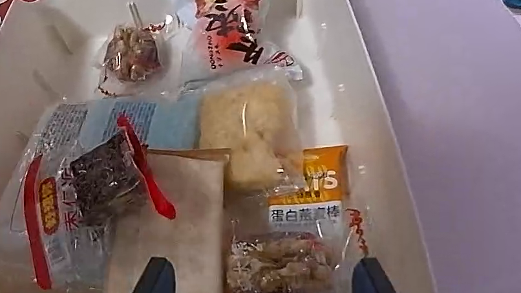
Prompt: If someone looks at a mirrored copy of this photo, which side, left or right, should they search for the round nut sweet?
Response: right

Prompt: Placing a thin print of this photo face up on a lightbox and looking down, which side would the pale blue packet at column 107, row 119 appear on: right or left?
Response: left

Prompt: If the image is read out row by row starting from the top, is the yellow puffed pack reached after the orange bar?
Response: no

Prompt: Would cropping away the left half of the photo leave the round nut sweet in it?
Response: no

